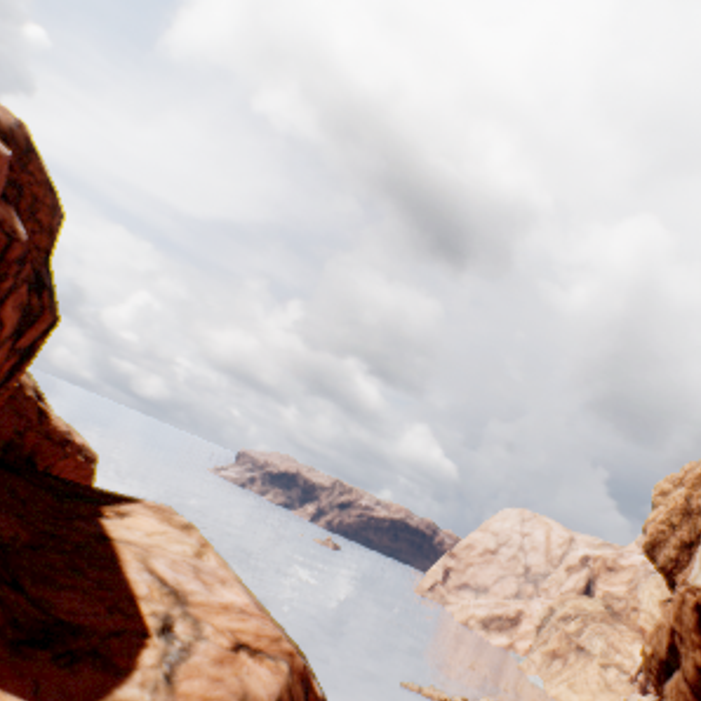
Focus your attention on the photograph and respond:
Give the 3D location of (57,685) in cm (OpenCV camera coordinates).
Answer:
(-388, 457, 1058)

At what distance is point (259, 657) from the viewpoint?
13.5m

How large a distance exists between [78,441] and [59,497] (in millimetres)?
12171

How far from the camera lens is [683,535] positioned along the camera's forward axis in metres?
64.1

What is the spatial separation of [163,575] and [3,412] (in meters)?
12.1

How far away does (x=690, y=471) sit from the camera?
70498 millimetres

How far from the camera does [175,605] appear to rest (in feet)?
45.2

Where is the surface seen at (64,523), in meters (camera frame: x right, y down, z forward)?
(-5.37, 3.37, 15.09)

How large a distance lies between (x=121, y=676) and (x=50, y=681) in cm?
123

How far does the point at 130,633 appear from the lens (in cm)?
1244

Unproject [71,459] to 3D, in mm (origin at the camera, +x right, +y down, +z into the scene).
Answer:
(-9264, 3805, 26748)

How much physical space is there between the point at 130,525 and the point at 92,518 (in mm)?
821

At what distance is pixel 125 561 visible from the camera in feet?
47.4

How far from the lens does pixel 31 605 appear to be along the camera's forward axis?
12.0m

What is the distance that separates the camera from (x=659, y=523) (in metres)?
67.1

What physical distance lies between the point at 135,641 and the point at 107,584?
4.89 ft

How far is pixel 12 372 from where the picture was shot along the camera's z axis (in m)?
21.2
